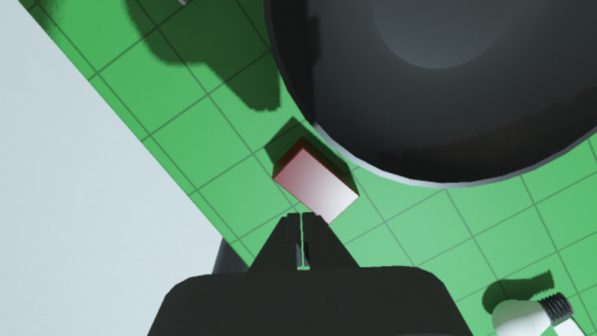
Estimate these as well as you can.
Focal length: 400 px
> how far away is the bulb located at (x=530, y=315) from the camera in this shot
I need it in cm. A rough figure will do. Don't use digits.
twenty-seven centimetres
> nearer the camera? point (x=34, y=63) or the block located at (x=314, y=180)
the block located at (x=314, y=180)
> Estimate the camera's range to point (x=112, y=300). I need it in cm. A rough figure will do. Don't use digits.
one hundred thirty-seven centimetres
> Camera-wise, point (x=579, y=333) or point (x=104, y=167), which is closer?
point (x=579, y=333)
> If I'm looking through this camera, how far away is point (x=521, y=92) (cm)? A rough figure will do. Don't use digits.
twenty-two centimetres
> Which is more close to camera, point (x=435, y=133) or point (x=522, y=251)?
point (x=435, y=133)
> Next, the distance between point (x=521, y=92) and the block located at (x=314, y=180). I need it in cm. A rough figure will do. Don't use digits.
twelve centimetres
